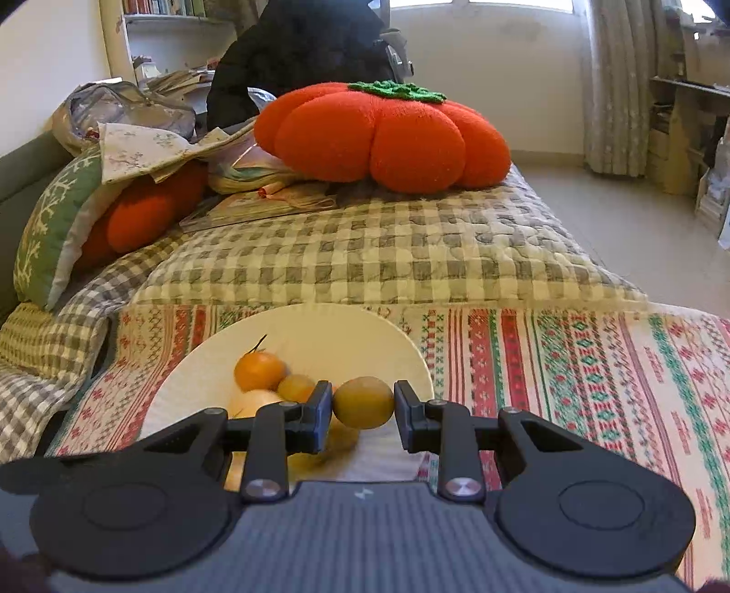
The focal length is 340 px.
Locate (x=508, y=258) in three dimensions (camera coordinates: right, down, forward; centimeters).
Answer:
(13.3, -4.7, 28.5)

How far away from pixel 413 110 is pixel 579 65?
6.518ft

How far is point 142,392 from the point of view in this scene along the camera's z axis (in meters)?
0.304

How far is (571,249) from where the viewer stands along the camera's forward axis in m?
0.288

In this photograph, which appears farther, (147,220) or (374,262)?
(147,220)

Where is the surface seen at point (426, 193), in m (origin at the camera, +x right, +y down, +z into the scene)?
(0.080, -0.144, 0.396)

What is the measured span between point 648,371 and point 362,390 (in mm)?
257

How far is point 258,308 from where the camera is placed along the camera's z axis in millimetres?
328

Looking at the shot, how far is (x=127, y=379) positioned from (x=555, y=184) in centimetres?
194.1

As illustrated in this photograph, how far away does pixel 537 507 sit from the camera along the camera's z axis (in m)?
0.046

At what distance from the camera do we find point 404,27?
4.825ft

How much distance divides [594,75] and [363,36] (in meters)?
1.416

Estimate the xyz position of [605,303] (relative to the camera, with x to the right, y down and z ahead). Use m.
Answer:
(0.229, -0.006, 0.260)

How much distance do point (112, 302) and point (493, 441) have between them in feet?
1.576

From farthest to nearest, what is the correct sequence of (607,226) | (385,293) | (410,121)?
1. (607,226)
2. (410,121)
3. (385,293)

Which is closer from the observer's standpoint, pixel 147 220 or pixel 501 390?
pixel 501 390

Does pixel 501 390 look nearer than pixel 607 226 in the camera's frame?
Yes

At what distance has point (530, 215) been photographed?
32.9 cm

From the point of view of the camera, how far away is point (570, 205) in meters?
1.331

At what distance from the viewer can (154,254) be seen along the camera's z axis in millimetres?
481

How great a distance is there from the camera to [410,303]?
299 mm

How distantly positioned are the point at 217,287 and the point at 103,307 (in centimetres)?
18.6

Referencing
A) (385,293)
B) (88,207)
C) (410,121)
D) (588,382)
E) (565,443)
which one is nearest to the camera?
(565,443)
